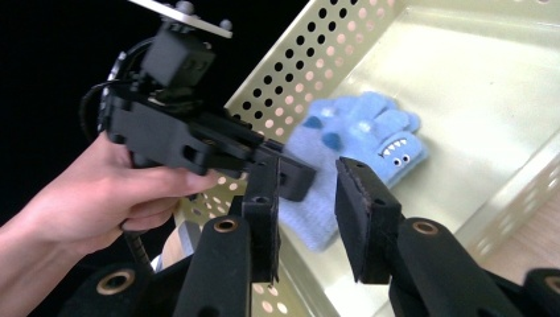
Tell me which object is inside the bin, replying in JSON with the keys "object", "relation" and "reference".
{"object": "blue knitted glove", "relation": "in", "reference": "cream perforated bin"}

What's the distance between the glove at (x=359, y=135) and the spot at (x=425, y=194)?
61 millimeters

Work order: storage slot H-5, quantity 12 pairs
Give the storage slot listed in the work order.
The storage slot listed is H-5.

How far are the spot at (x=141, y=108) and the spot at (x=378, y=230) from each other?
145 millimeters

When you look at this photo, can you tell me which of the two, the glove at (x=359, y=135) or the spot at (x=378, y=230), is positioned farther away from the camera that took it?
the glove at (x=359, y=135)

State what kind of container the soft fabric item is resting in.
It is resting in a pale cream bin with rows of round holes in its side.

Given the spot at (x=141, y=108) and the spot at (x=525, y=164), return the one closer to the camera.
the spot at (x=525, y=164)

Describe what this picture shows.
A hand holds a black gripper device over a pale perforated bin containing a blue knitted item with a toothy cartoon face, with another pair of dark gripper jaws in the foreground.

